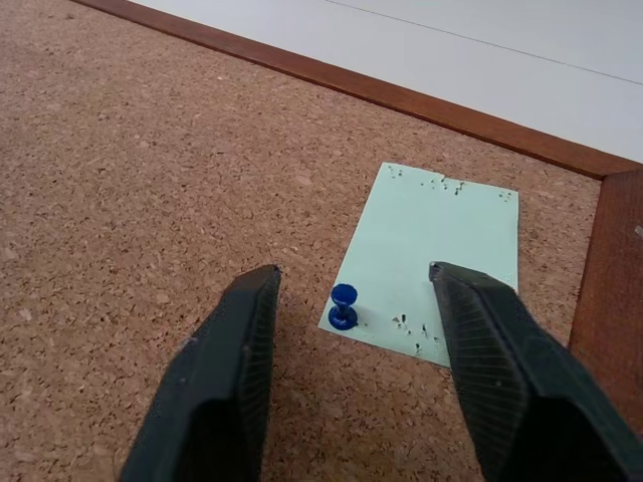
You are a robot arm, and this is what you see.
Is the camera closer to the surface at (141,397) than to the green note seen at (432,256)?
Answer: Yes
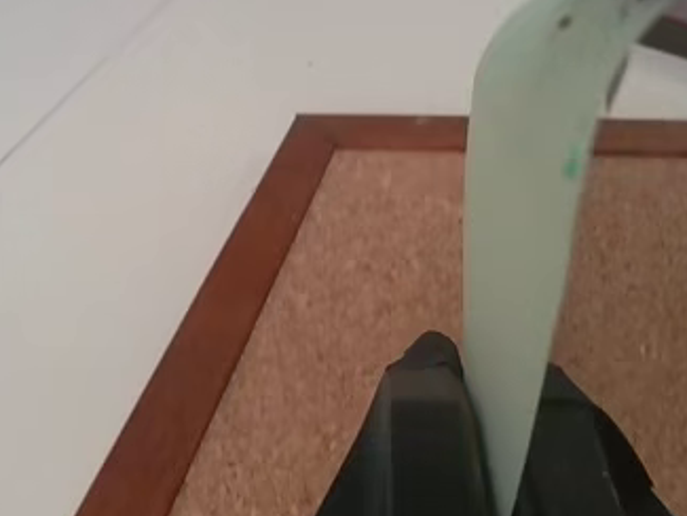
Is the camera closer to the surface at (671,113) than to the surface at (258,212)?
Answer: No
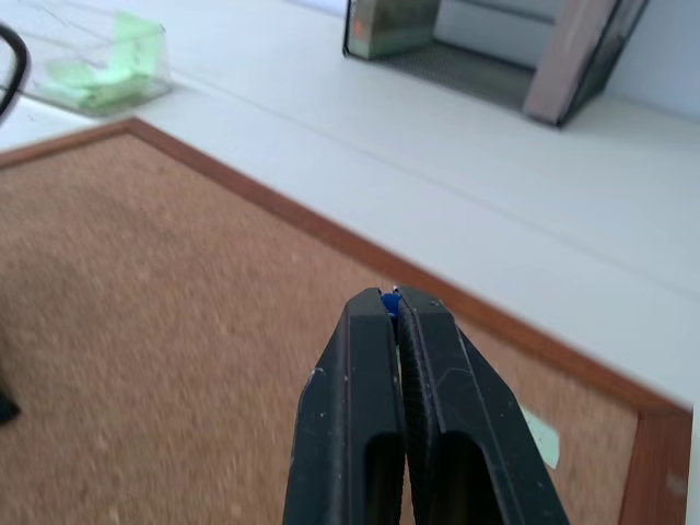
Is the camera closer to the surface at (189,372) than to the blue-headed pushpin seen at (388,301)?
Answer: No
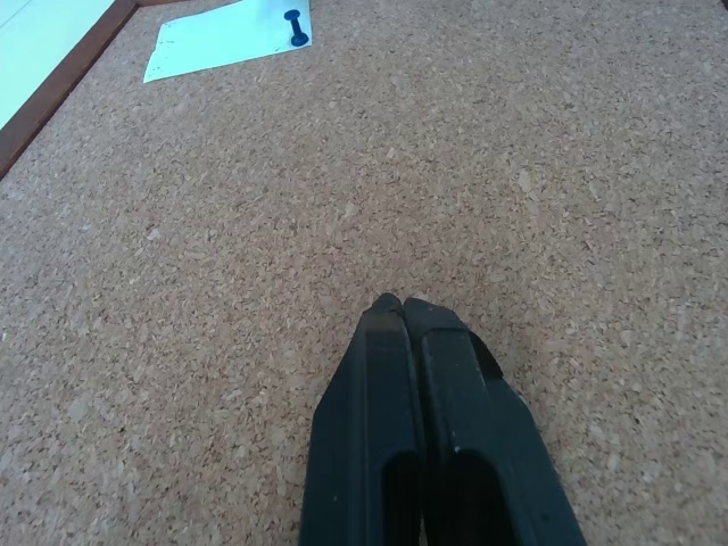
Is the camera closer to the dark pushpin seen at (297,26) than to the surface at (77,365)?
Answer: No
